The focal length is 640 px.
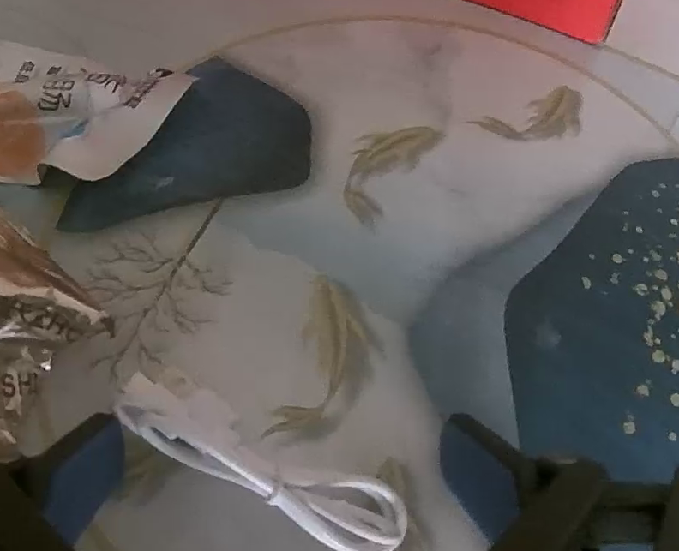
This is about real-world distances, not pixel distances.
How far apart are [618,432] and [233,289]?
0.120 metres

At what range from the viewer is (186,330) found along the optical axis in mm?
176

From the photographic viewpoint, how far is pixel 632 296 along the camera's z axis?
0.193m

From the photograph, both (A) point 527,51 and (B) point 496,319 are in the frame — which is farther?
(A) point 527,51

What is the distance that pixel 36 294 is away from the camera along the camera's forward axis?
0.139 m

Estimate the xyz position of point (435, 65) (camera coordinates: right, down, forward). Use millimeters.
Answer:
(39, -82, 240)

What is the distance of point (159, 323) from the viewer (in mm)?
176

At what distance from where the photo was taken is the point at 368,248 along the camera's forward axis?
0.194 meters

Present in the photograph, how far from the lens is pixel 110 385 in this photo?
0.542ft

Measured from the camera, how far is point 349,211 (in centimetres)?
20.1

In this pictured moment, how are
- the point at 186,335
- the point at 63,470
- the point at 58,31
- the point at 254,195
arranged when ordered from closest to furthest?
the point at 63,470, the point at 186,335, the point at 254,195, the point at 58,31

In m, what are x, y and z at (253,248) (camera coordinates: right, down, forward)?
(-0.026, -0.008, 0.191)

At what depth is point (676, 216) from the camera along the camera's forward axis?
21.2cm

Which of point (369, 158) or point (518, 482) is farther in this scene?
point (369, 158)

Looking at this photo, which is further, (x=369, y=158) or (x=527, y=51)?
(x=527, y=51)

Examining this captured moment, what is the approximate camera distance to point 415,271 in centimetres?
19.1

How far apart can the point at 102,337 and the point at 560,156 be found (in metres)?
0.167

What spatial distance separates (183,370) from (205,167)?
0.072 m

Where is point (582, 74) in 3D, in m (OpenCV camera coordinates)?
(0.104, -0.084, 0.247)

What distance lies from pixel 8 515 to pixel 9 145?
162 mm

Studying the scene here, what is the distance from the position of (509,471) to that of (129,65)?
20.5cm

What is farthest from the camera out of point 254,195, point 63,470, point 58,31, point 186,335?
point 58,31

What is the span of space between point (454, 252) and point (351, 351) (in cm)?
4.7
